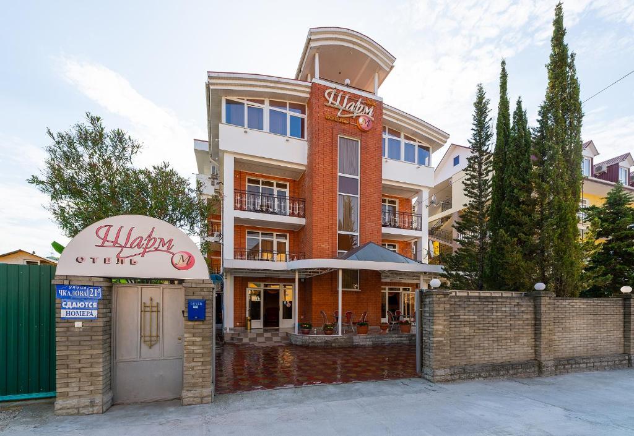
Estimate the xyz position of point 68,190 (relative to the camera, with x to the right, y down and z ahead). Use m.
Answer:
(-6.55, -0.73, 8.24)

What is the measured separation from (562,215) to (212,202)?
11.0m

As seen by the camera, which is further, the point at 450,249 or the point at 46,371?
the point at 450,249

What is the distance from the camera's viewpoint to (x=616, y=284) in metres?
11.1

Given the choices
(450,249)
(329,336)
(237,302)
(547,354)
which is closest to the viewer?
(547,354)

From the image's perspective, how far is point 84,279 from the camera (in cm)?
503

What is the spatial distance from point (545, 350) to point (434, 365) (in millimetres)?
3146

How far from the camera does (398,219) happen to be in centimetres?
1766

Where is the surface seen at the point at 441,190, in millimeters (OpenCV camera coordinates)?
(10852, -2424, 27219)

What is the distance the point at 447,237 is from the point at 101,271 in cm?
2319

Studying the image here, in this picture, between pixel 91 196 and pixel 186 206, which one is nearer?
pixel 91 196

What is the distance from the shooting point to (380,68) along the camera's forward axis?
16.4m

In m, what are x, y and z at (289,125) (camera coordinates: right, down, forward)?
(-1.32, -4.46, 15.04)

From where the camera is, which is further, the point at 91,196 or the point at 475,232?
the point at 475,232

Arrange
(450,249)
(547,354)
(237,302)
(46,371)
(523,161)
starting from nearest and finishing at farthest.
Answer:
(46,371) < (547,354) < (523,161) < (237,302) < (450,249)

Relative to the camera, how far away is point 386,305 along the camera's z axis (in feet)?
57.4

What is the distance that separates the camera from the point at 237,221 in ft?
47.7

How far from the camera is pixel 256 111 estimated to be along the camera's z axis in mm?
14539

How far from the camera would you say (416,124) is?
17234 mm

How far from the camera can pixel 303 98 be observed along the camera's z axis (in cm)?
1511

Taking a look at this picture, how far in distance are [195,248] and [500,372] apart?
7.27 m

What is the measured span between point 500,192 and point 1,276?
39.7ft

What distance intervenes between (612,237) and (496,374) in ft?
28.4
